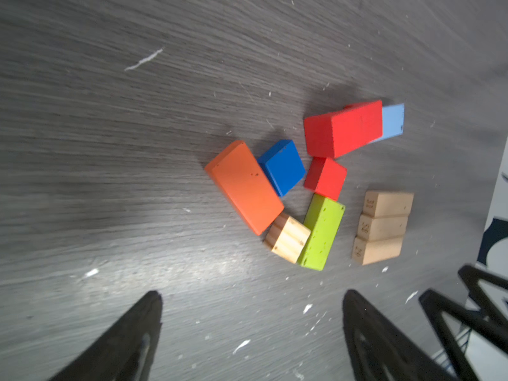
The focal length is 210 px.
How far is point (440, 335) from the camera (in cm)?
16.1
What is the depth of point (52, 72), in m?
0.10
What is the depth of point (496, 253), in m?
0.49
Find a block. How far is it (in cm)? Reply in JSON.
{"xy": [234, 171], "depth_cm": 13.9}
